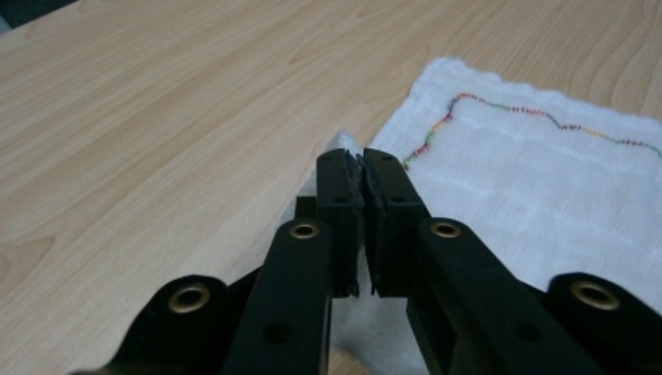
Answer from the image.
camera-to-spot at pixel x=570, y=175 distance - 0.195 m
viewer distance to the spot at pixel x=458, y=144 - 0.204 m
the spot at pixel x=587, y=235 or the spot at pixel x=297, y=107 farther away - The spot at pixel x=297, y=107
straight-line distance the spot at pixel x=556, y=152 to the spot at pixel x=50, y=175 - 0.294 m
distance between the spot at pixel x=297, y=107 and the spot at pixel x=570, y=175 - 0.168 m
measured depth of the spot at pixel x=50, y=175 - 0.188 m
